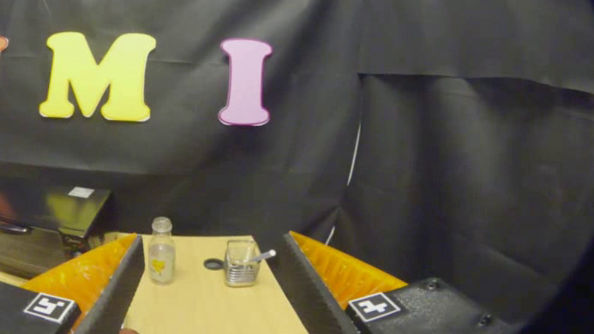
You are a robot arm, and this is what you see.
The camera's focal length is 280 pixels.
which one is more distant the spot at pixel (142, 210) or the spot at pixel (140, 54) The spot at pixel (142, 210)
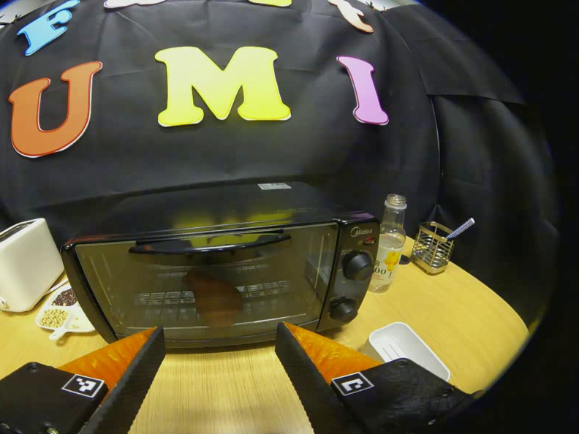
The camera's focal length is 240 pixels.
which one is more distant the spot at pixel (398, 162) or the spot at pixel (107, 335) The spot at pixel (398, 162)
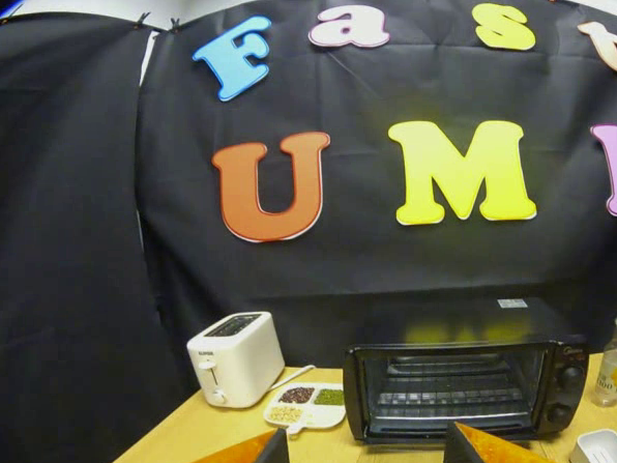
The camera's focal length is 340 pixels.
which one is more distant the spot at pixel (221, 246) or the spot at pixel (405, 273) The spot at pixel (221, 246)
